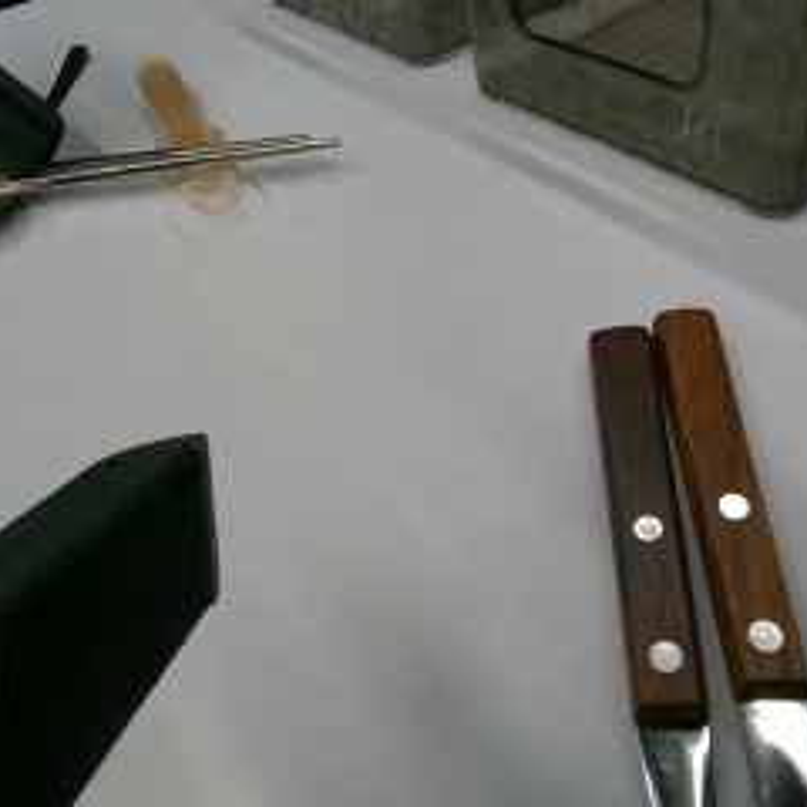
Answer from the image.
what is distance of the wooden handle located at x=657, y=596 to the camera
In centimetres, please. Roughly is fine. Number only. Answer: 14
